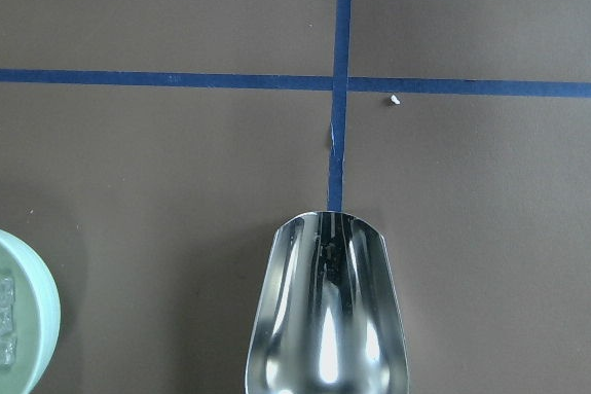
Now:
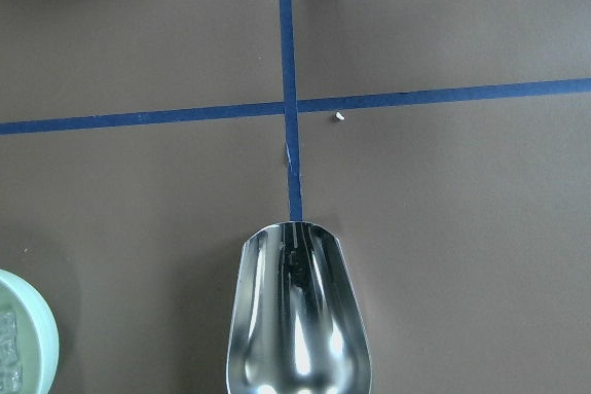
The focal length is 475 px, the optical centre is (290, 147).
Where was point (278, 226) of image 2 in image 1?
[315, 215]
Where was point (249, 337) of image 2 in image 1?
[273, 334]
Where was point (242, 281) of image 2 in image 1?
[270, 271]
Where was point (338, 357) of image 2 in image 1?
[372, 365]
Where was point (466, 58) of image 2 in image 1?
[544, 48]
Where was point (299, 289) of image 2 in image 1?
[334, 286]
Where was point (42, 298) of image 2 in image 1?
[45, 266]
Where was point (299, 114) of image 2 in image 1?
[349, 93]
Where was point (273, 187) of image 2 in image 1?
[313, 171]
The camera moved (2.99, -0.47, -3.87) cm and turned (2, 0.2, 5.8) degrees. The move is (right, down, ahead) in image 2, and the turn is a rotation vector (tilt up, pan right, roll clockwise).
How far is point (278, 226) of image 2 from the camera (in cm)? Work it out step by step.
Match in image 1: (315, 215)
Lens distortion: small
Without the rotation = (315, 215) rotated by (-2, -0.2, -5.8) degrees = (321, 229)
Disparity in x = 321 - 278 = 43 px
Pixels from centre = 321 - 290 = 31 px
Depth = (focal length * move right - pixels from centre * move ahead) / disparity = (475 * 2.99 - 31 * (-3.87)) / 43 = (1420.25 - (-119.97)) / 43 = 1540.22 / 43 = 35.8 cm
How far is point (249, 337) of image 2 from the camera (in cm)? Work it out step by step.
Match in image 1: (273, 334)
Lens distortion: small
Without the rotation = (273, 334) rotated by (-2, -0.2, -5.8) degrees = (291, 354)
Disparity in x = 291 - 249 = 42 px
Pixels from centre = 291 - 290 = 1 px
Depth = (focal length * move right - pixels from centre * move ahead) / disparity = (475 * 2.99 - 1 * (-3.87)) / 42 = (1420.25 - (-3.87)) / 42 = 1424.12 / 42 = 33.9 cm
